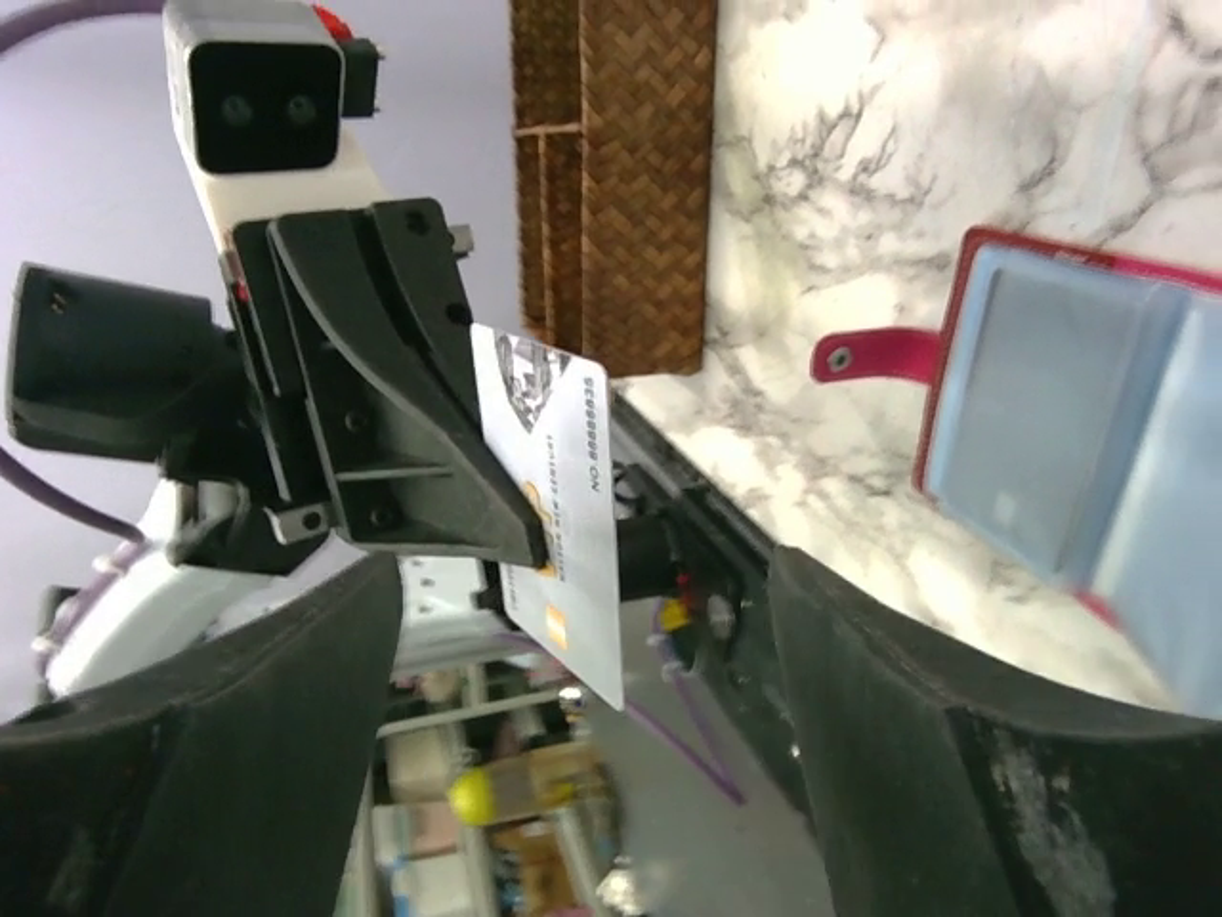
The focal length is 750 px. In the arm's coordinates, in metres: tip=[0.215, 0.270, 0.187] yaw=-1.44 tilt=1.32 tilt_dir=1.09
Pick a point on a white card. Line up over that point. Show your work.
White card: at (554, 516)
Where the gripper would land: (1175, 479)
Error right in the picture ≈ -0.028 m
Error up in the picture ≈ -0.001 m
Picture right, in the arm's axes = (cos(yaw), sin(yaw)) = (cos(-1.44), sin(-1.44)) = (0.130, -0.991)
Picture up, in the arm's axes = (-sin(yaw), cos(yaw)) = (0.991, 0.130)
Move = error right * picture right + error up * picture up = -0.028 * (0.130, -0.991) + (-0.001) * (0.991, 0.130) = (-0.005, 0.028) m
Target = tip + move = (0.215, 0.270) + (-0.005, 0.028) = (0.210, 0.298) m
Length of the move = sqrt((-0.005)^2 + 0.028^2) = 0.028 m
Lined up before moving (within 0.02 m)? 0.028 >= 0.02, so no
